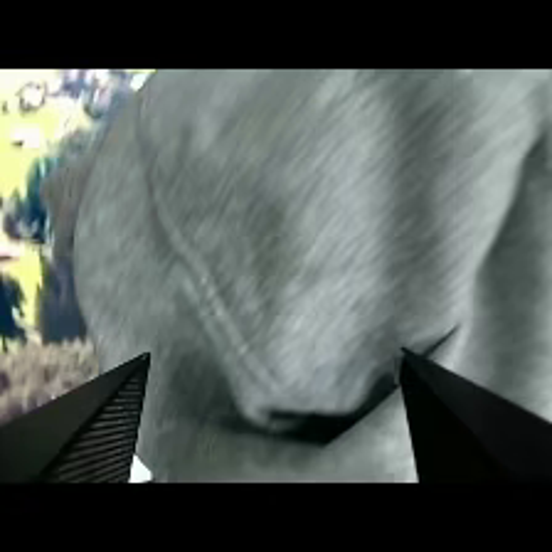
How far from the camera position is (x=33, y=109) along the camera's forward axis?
0.888 feet
